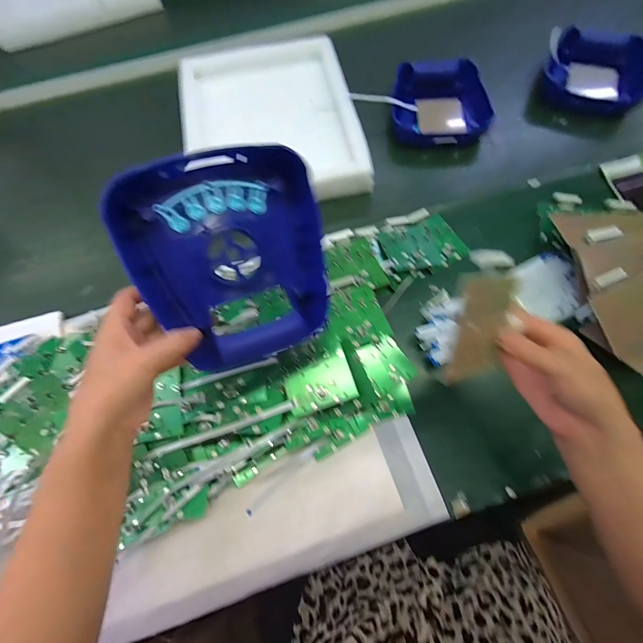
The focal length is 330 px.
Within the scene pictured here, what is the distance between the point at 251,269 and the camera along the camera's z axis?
31.5 centimetres

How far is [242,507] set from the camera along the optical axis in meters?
0.378

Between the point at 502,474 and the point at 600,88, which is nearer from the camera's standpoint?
the point at 502,474

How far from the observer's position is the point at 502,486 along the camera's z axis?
37.8 cm

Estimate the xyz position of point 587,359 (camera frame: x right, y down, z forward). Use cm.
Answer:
(21.2, 3.0, 26.0)

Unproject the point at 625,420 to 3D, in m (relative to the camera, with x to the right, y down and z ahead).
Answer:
(0.238, 0.078, 0.255)

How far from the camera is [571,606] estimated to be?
0.642 metres

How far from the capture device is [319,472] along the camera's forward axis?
1.266 ft

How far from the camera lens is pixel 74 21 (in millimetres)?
765

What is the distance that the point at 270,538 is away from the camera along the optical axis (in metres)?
0.367

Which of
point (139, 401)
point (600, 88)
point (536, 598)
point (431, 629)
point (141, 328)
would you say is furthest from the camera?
point (600, 88)

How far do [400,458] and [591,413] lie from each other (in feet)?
0.663

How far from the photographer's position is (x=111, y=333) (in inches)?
9.97

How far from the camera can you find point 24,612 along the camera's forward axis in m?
0.215

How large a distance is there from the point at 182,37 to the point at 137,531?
4.542 feet

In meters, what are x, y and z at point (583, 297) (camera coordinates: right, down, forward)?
(0.348, -0.032, 0.433)

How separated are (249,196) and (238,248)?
51mm

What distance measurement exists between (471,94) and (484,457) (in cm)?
60.6

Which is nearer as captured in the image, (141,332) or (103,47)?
(141,332)

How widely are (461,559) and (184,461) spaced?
0.360 m

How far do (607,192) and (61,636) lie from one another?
81.9 cm

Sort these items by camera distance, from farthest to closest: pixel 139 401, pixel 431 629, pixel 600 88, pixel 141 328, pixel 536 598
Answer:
pixel 600 88 → pixel 536 598 → pixel 431 629 → pixel 141 328 → pixel 139 401

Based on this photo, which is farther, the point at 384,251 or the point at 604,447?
the point at 384,251
